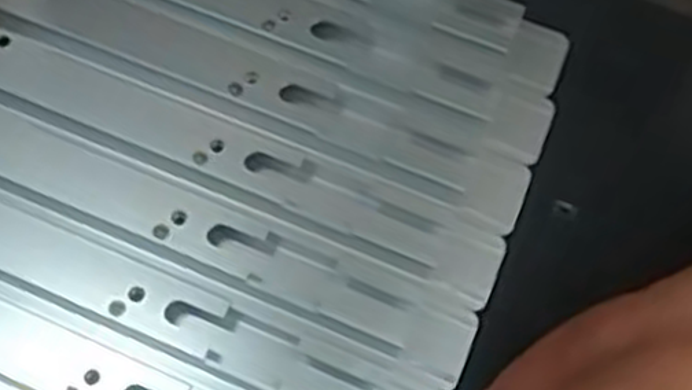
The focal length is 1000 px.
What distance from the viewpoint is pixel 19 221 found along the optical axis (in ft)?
0.954

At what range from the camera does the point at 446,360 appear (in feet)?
0.969

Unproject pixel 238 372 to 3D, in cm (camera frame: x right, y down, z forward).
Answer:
(-3.0, 5.0, 28.2)

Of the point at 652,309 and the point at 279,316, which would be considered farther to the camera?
the point at 279,316

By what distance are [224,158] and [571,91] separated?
117mm

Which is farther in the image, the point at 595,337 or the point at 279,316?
the point at 279,316

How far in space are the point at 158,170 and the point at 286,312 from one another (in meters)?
0.057

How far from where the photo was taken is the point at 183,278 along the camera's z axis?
0.289m

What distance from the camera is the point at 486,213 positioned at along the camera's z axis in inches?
12.41

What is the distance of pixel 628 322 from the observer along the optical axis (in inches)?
9.58

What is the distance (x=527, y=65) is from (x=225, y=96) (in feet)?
0.335

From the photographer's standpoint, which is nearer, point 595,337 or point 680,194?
point 595,337

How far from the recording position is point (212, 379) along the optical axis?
11.05 inches

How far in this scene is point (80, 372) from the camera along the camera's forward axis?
0.274 m

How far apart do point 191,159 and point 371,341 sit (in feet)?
0.250

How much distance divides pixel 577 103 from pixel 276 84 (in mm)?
99

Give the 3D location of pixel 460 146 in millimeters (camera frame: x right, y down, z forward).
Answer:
(36, -16, 323)

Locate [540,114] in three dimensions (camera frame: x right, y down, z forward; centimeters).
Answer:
(6.3, -2.6, 33.1)

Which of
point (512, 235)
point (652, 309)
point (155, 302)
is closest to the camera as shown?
point (652, 309)

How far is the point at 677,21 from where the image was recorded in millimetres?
352

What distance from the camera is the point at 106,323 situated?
28.0cm

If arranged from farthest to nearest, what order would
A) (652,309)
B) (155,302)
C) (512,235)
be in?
1. (512,235)
2. (155,302)
3. (652,309)
